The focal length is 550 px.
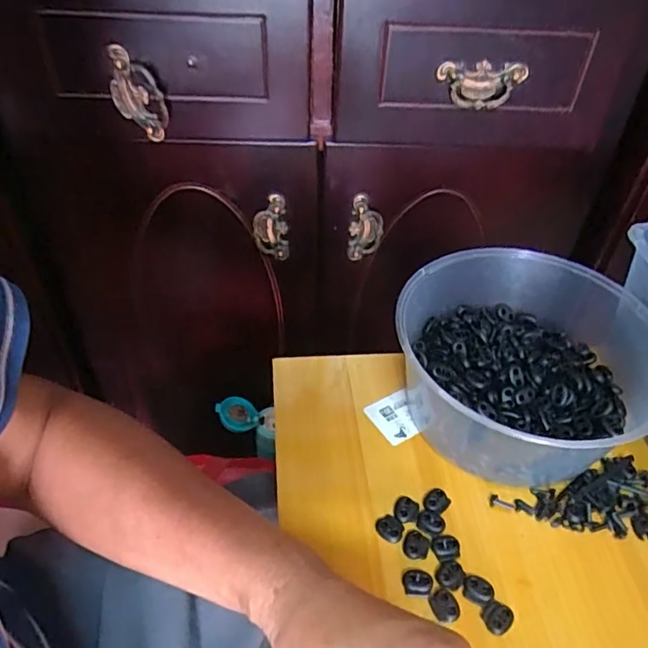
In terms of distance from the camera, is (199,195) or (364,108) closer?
(364,108)

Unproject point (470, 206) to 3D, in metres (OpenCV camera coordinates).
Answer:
(0.185, -0.146, 0.688)

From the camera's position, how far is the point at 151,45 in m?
0.520

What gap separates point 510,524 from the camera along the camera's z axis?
425mm

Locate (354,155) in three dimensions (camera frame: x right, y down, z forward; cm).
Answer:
(3.5, -18.7, 62.2)

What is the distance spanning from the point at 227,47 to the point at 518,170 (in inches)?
13.73

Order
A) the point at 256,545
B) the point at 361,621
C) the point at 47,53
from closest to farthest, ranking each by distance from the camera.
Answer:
the point at 361,621 → the point at 256,545 → the point at 47,53

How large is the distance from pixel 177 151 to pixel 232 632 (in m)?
0.473

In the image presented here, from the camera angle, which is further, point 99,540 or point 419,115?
point 419,115

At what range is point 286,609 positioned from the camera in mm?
254

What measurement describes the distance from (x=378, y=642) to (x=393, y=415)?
0.281m

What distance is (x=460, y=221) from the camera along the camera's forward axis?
681 millimetres

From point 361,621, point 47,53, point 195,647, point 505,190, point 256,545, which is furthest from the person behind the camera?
point 505,190

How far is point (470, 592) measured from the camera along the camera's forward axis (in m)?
0.380

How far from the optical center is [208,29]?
1.701 ft

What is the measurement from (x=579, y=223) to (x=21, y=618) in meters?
0.715

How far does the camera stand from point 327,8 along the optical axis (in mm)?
531

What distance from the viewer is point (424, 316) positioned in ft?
1.734

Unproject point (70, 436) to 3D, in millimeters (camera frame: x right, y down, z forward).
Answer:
(-157, 70, 339)

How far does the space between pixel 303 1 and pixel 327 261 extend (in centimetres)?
30.0

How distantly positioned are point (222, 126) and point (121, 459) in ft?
1.238

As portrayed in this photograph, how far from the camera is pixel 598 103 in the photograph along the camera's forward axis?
0.583m

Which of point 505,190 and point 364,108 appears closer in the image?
point 364,108
